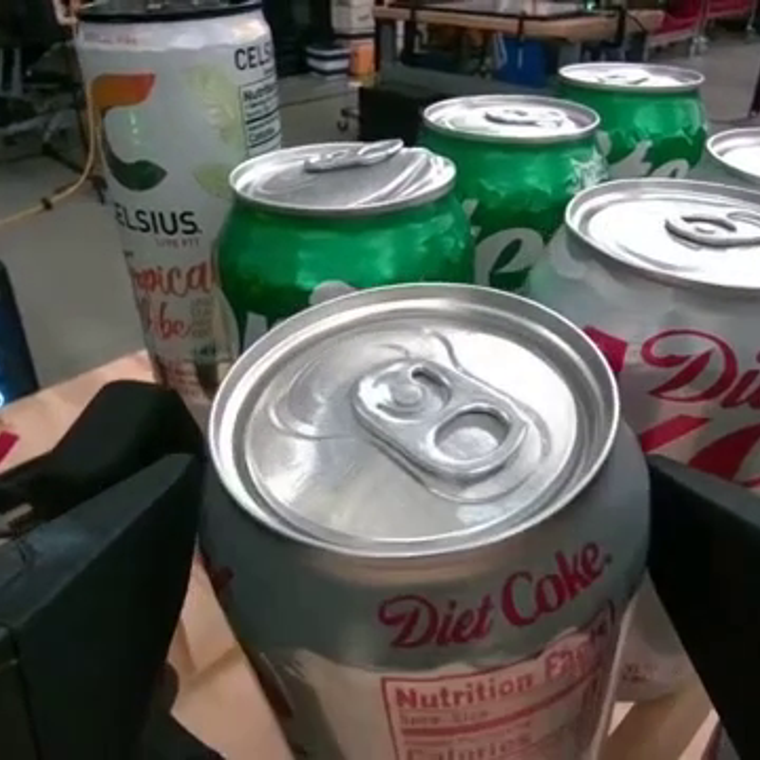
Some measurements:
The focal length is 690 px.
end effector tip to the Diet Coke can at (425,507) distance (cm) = 3.0
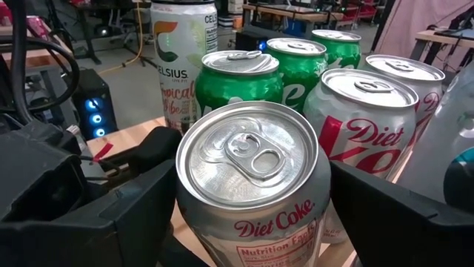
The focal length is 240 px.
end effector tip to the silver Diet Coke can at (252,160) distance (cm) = 2.1
